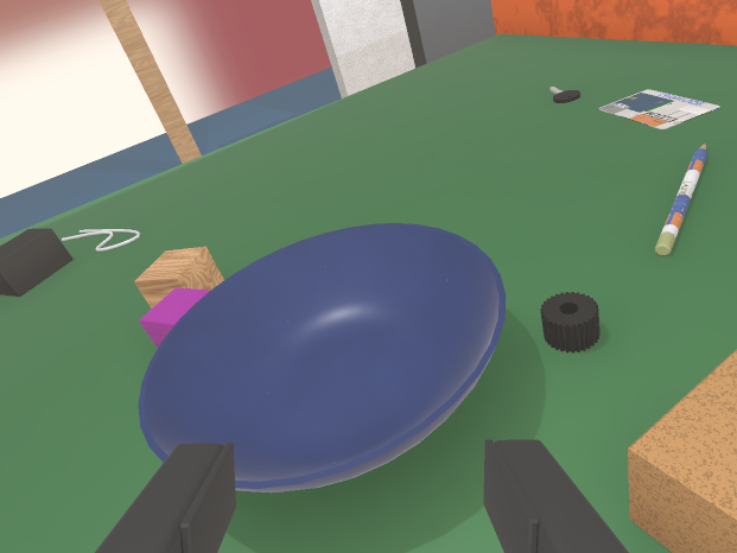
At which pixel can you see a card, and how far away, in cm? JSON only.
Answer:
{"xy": [658, 108], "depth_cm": 45.5}

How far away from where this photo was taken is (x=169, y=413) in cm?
25.2

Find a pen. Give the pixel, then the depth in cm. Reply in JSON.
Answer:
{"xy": [681, 203], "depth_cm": 31.9}

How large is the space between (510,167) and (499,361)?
233 mm

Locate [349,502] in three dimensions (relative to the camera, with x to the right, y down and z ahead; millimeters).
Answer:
(-8, 98, 223)

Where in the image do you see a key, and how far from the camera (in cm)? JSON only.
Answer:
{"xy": [564, 95], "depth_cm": 53.9}

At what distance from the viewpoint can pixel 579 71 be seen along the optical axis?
598mm

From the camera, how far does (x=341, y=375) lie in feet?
0.936

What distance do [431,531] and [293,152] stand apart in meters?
0.541

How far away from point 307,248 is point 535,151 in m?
0.242

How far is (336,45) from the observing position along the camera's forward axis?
8.882 ft

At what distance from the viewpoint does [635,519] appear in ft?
0.595

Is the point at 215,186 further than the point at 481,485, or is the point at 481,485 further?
the point at 215,186

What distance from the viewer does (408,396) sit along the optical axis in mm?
258

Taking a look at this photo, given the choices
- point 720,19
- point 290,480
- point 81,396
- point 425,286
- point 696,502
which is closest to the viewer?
point 696,502

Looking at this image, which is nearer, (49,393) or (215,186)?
(49,393)

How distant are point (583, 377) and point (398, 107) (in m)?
0.530

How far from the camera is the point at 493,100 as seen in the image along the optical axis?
604 mm

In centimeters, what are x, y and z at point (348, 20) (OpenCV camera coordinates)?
(-10.5, -133.0, 267.6)

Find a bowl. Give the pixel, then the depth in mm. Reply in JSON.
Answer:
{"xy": [328, 355], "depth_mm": 303}

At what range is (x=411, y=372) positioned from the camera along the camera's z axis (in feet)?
0.892

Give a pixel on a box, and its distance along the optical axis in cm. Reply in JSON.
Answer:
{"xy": [25, 261], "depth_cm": 53.0}

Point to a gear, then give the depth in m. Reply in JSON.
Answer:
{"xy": [570, 322], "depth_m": 0.249}
